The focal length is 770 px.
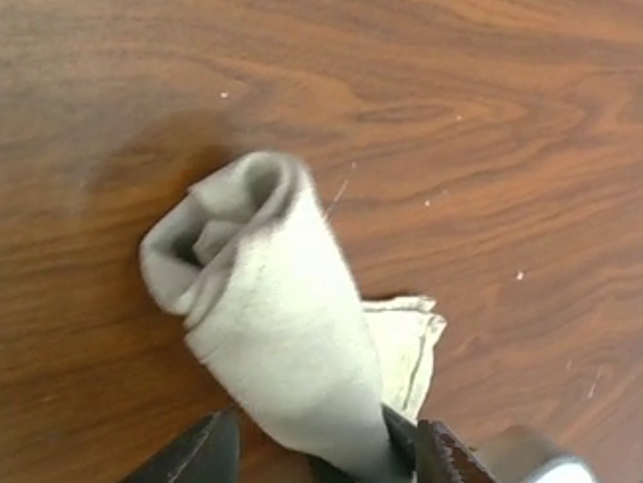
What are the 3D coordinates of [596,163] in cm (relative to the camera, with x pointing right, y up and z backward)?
(15.3, 4.3, -42.5)

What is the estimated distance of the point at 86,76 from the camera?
0.206 metres

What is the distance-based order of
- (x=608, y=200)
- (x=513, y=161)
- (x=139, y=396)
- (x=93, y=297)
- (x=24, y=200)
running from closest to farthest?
(x=24, y=200)
(x=93, y=297)
(x=139, y=396)
(x=513, y=161)
(x=608, y=200)

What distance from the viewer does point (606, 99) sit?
40.9 centimetres

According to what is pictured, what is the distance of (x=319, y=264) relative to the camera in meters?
0.232

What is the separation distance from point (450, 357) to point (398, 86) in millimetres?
152

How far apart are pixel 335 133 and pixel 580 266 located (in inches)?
9.49

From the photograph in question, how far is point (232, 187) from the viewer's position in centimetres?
23.1

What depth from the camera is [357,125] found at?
0.282m

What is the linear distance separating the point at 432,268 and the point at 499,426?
155 millimetres

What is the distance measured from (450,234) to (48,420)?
0.624 ft

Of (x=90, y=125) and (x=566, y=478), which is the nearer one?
(x=566, y=478)

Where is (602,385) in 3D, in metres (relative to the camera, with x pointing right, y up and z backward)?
(0.209, -0.106, -0.555)

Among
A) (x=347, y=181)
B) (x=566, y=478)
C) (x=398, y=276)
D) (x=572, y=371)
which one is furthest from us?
(x=572, y=371)

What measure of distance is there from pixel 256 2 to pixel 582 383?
15.35 inches

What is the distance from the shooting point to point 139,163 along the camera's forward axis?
0.225 metres

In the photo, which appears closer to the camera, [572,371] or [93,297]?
[93,297]

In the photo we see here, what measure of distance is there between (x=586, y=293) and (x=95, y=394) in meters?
0.335

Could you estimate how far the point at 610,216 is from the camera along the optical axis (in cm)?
46.2

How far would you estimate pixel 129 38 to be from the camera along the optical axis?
211mm

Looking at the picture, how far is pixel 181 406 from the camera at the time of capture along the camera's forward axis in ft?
0.871

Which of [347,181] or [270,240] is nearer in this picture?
[270,240]

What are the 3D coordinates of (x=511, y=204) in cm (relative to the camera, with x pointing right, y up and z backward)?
(9.3, 1.8, -37.5)
